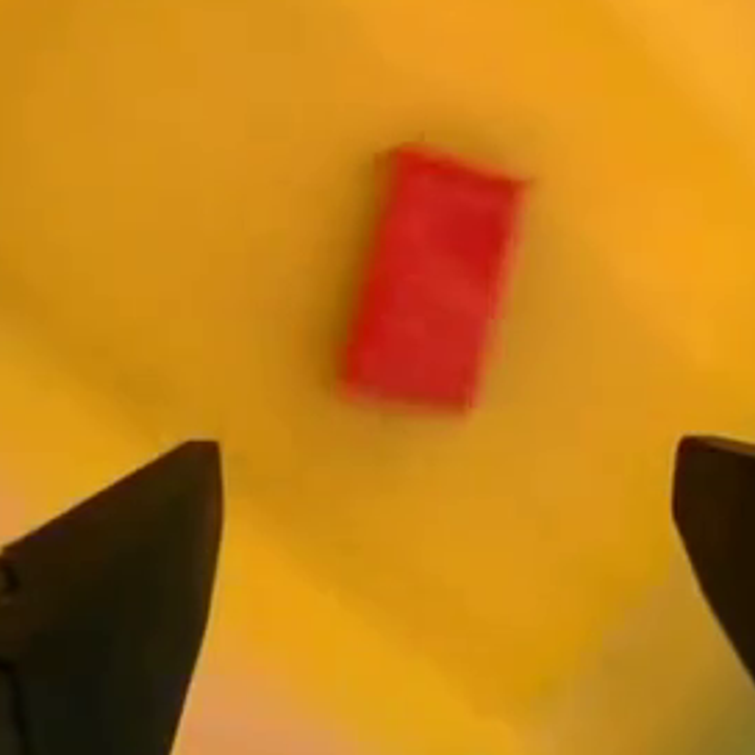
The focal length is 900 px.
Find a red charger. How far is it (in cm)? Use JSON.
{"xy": [439, 262], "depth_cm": 22.1}
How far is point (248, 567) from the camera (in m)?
0.238
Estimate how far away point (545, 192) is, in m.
0.243
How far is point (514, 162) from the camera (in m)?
0.240
